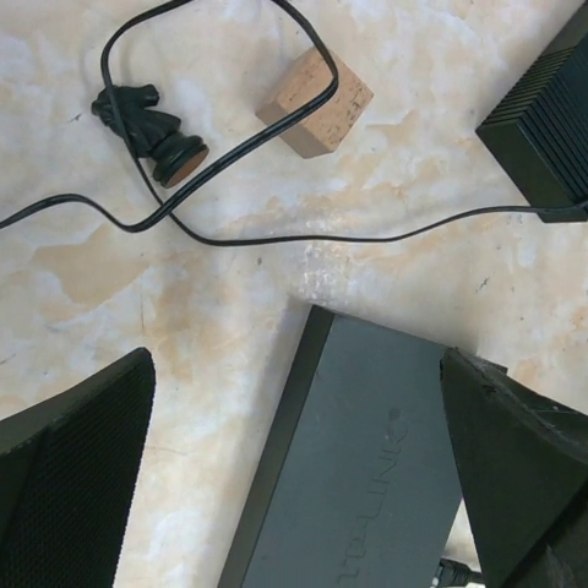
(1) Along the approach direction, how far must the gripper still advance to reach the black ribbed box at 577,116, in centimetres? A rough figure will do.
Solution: 14 cm
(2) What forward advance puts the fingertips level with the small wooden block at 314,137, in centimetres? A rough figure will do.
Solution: 10 cm
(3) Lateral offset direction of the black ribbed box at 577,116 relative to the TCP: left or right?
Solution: Right
